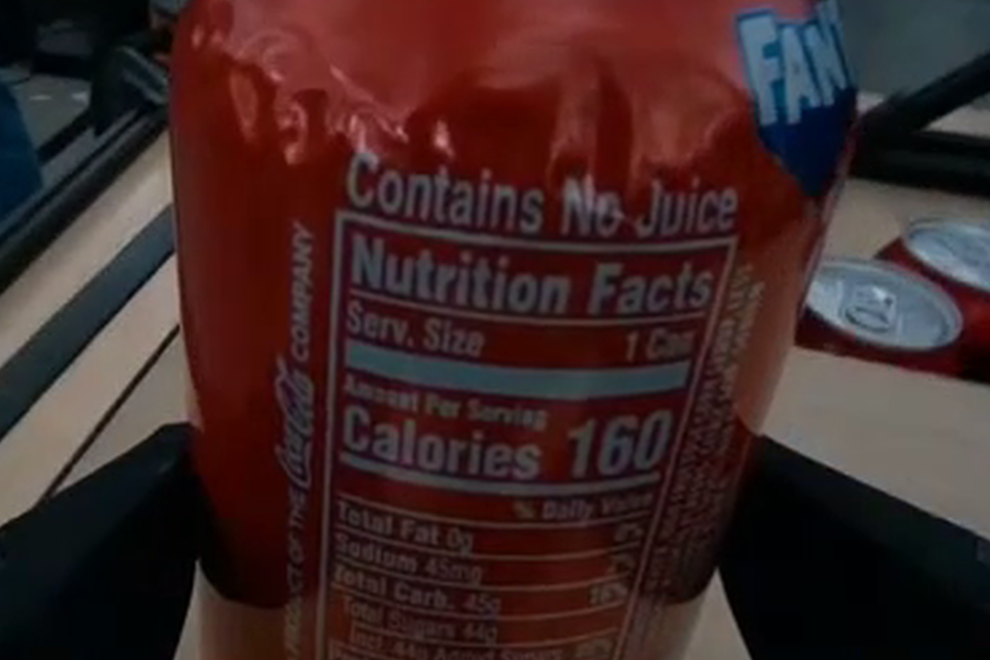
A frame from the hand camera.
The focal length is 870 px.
Q1. My hand camera: how far up or down to the orange aluminium Fanta can at pixel (513, 87) from my aim? Tell me briefly.
A1. It's 5.0 cm up.

Q2. Could you tell me how far to the left or right the red can at pixel (884, 317) is from the fingers? Tell me briefly.
A2. Best guess: 15.9 cm to the right.

Q3. How much reach is still needed along the approach axis to get level with the red can at pixel (884, 317)? Tell me briefly.
A3. 17.7 cm ahead.

